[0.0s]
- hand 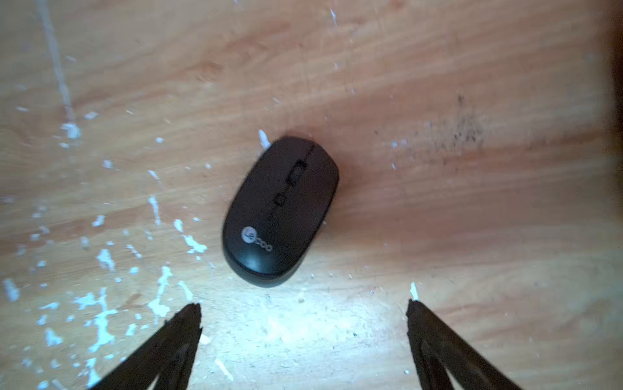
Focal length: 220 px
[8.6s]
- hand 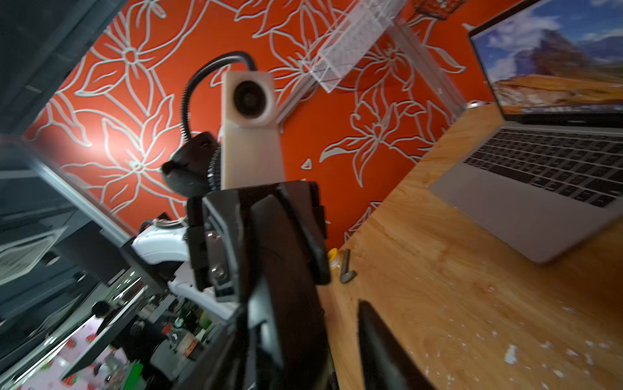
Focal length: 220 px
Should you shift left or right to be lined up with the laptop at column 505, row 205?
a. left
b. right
b
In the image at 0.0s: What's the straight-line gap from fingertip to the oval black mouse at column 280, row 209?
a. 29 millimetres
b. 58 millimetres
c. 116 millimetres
b
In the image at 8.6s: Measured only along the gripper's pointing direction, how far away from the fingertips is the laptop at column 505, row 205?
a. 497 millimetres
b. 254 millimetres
b
